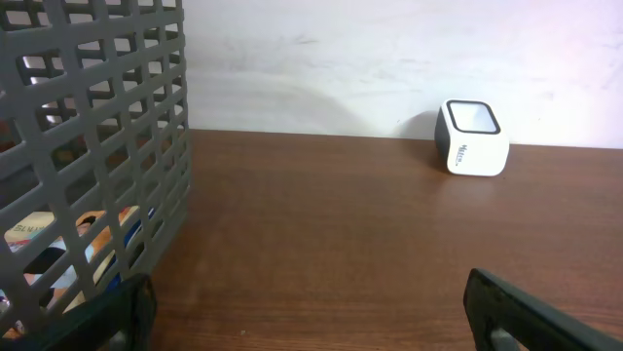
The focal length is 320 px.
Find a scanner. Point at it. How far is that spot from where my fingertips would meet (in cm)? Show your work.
Where the fingertips would meet: at (308, 288), depth ≈ 9.5 cm
Scanner: at (471, 138), depth ≈ 47.6 cm
Forward = object depth - fingertip depth = 47.6 - 9.5 = 38.1 cm
Right of the fingertips ≈ 24.3 cm
Down from the fingertips ≈ -9.0 cm
Distance = √(forward² + right² + down²) = √(38.1² + 24.3² + (-9.0)²) = 46.1 cm
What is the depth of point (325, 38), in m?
0.546
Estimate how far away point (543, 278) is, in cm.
32.3
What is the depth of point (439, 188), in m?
0.465
